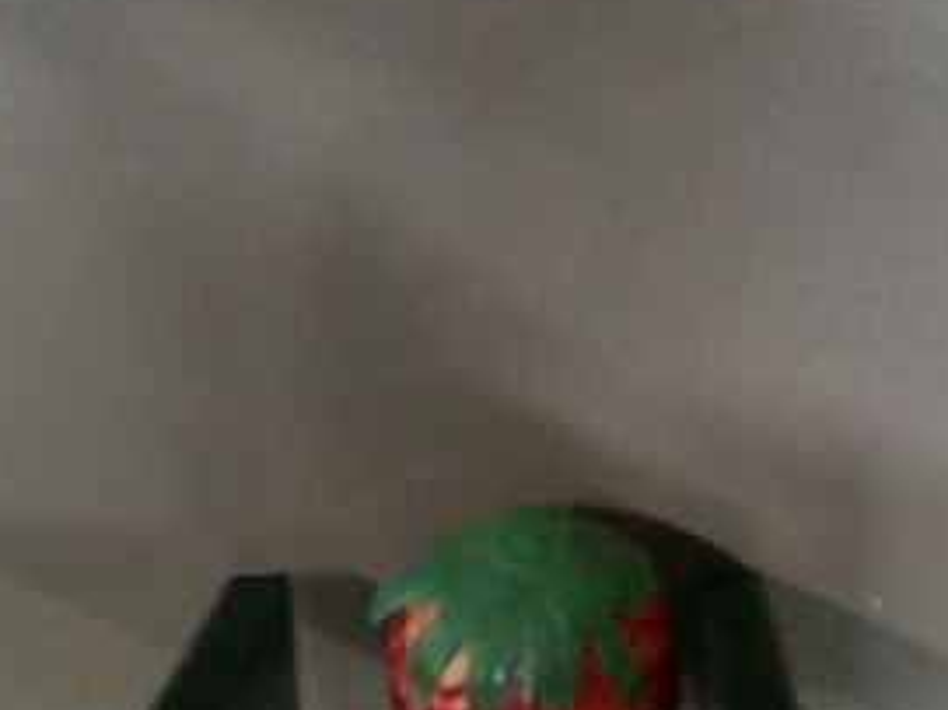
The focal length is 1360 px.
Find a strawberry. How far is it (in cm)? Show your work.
Pixel: (529, 634)
Endpoints: (393, 699), (674, 642)
Apparent size = sqrt((674 - 393)**2 + (699 - 642)**2) = 287 px
True size ~ 2.8 cm
Depth = focal length * true size / apparent size = 1360 * 2.8 / 287 = 13.3 cm
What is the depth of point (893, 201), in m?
0.133
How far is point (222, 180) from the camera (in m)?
0.141
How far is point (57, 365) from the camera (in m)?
0.149
